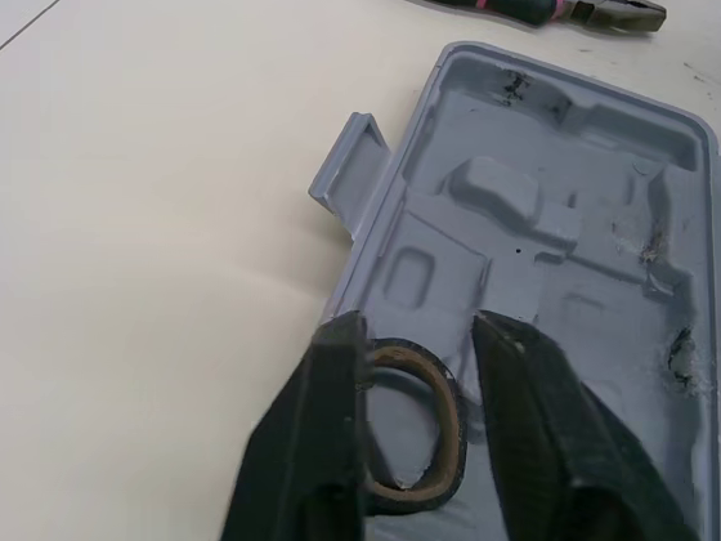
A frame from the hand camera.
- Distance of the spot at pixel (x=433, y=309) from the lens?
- Roughly 0.167 m.
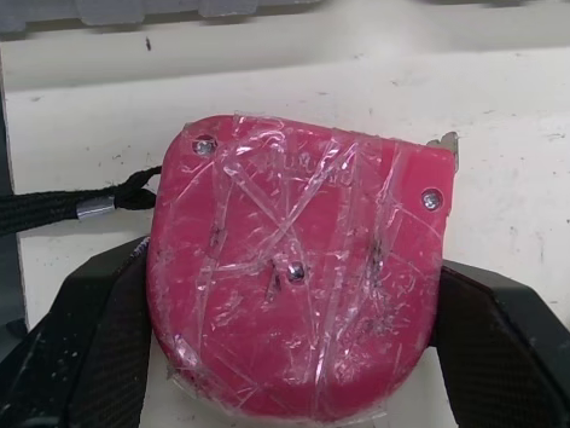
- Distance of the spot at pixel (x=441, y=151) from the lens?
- Roughly 0.096 m.
